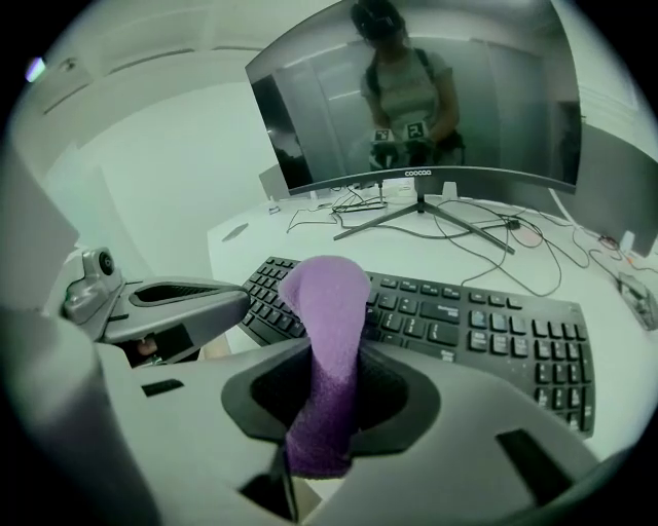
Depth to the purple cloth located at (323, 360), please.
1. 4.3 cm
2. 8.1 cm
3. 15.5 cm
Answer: 2
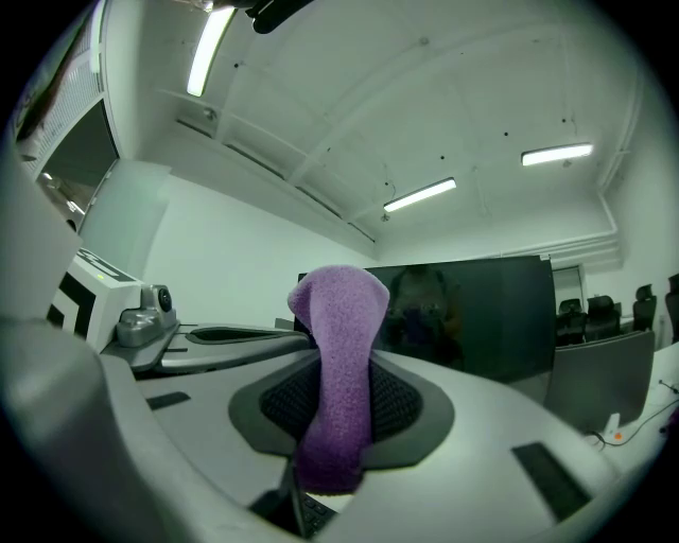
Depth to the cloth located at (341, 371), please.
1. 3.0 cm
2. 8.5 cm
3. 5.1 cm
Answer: 2
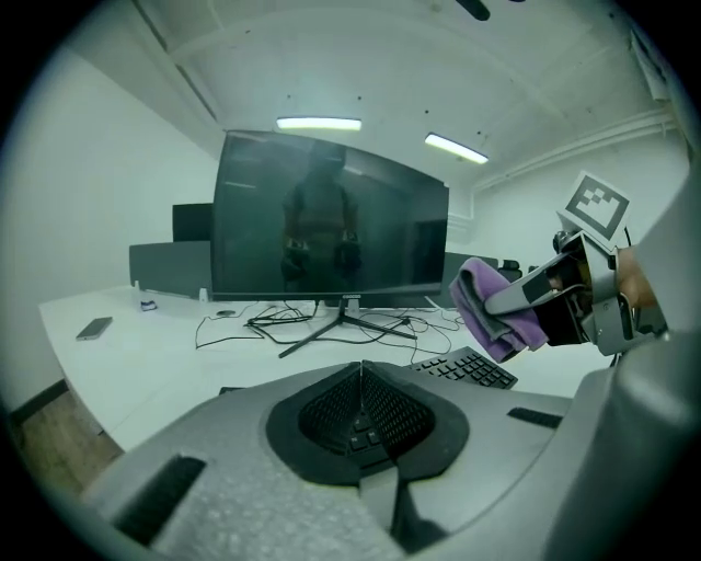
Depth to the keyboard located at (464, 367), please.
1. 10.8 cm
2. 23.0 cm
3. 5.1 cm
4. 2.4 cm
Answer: 2
